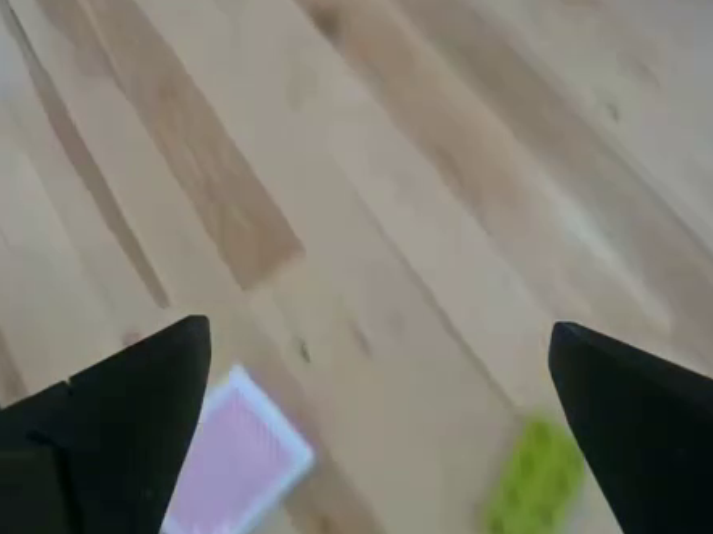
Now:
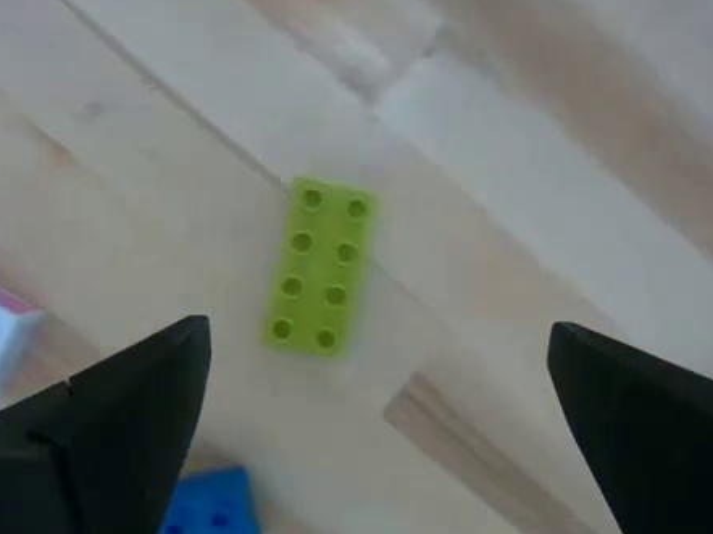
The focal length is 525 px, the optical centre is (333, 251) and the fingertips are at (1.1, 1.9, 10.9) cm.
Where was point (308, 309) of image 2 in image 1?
[521, 520]
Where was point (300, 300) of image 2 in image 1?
[517, 510]
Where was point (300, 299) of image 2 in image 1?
[518, 508]
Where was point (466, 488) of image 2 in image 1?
out of view
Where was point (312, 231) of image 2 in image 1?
[536, 459]
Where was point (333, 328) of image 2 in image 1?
out of view
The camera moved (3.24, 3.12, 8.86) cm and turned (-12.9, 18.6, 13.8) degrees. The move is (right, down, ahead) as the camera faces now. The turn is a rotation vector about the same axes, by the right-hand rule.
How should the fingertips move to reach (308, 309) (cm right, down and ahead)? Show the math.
In image 1: (521, 520)
Lens distortion: small
Corrected for the turn = (521, 520) rotated by (12.9, -18.6, -13.8) degrees = (374, 346)
Parallax in x = 374 − 308 = 66 px
Pixels from centre = 374 − 333 = 41 px
Depth = (focal length × move right − pixels from centre × move ahead) ÷ parallax = (525 × 3.24 − 41 × 8.86) ÷ 66 = (1701 − 363.26) ÷ 66 = 1337.74 ÷ 66 = 20.3 cm
Right of the camera = (x − centre x) × depth ÷ focal length = (308 − 333) × 20.3 ÷ 525 = -1.0 cm
Down from the camera = (y − centre y) × depth ÷ focal length = (309 − 251) × 20.3 ÷ 525 = 2.2 cm
From the fingertips = (right, down, depth) − fingertips = (-1.0, 2.2, 20.3) − (1.1, 1.9, 10.9) = (-2.1, 0.3, 9.4) cm
Would the fingertips close on that exact spot? no
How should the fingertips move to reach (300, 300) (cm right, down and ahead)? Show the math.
In image 1: (517, 510)
Lens distortion: small
Corrected for the turn = (517, 510) rotated by (12.9, -18.6, -13.8) degrees = (369, 340)
Parallax in x = 369 − 300 = 69 px
Pixels from centre = 369 − 333 = 36 px
Depth = (focal length × move right − pixels from centre × move ahead) ÷ parallax = (525 × 3.24 − 36 × 8.86) ÷ 69 = (1701 − 318.96) ÷ 69 = 1382.04 ÷ 69 = 20.0 cm
Right of the camera = (x − centre x) × depth ÷ focal length = (300 − 333) × 20.0 ÷ 525 = -1.3 cm
Down from the camera = (y − centre y) × depth ÷ focal length = (300 − 251) × 20.0 ÷ 525 = 1.9 cm
From the fingertips = (right, down, depth) − fingertips = (-1.3, 1.9, 20.0) − (1.1, 1.9, 10.9) = (-2.4, 0.0, 9.1) cm
Would the fingertips close on that exact spot? no
